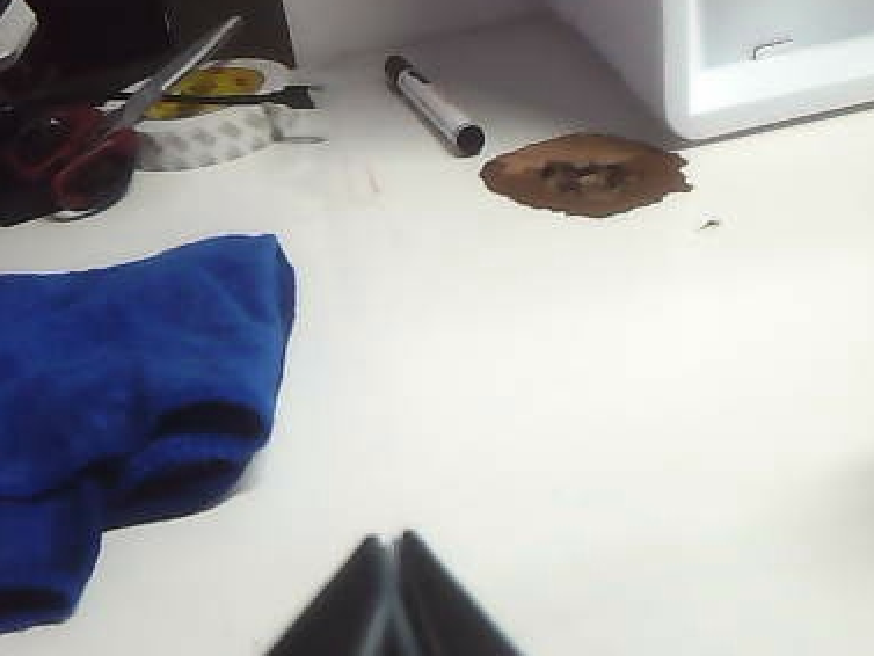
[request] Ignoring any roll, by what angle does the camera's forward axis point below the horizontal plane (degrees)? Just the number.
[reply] 33
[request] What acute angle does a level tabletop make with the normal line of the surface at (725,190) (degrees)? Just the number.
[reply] 90
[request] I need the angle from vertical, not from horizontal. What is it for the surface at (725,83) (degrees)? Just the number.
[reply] 83
